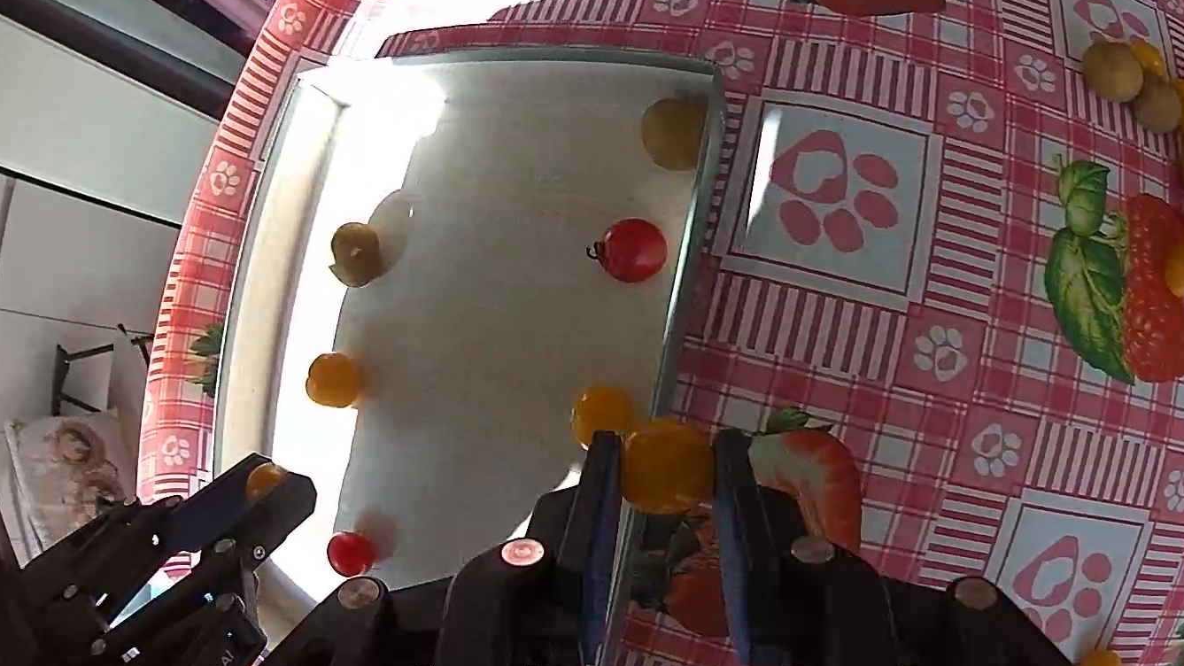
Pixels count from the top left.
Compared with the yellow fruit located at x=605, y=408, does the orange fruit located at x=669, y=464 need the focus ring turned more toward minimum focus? Yes
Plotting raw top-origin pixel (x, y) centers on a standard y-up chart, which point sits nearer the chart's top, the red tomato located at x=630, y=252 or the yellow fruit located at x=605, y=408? The yellow fruit
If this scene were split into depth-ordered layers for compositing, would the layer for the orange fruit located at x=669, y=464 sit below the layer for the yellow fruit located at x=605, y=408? No
